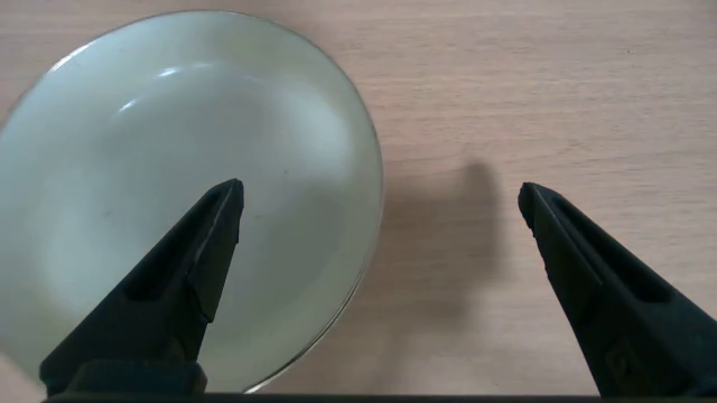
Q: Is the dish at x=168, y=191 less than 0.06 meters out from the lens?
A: No.
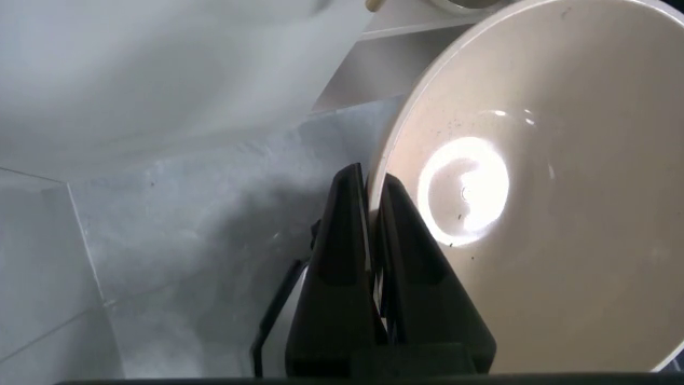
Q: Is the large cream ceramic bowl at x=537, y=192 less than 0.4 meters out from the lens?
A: Yes.
